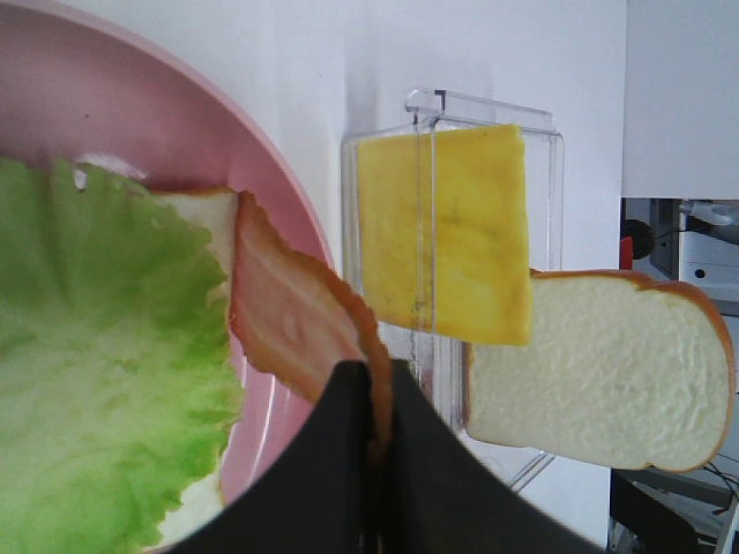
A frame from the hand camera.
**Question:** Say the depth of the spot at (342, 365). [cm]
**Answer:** 11.4 cm

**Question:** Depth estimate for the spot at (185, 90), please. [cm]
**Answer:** 16.3 cm

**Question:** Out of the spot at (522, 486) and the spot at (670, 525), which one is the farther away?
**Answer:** the spot at (670, 525)

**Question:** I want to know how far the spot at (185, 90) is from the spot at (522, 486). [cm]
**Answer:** 26.5 cm

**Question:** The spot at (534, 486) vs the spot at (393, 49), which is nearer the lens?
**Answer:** the spot at (393, 49)

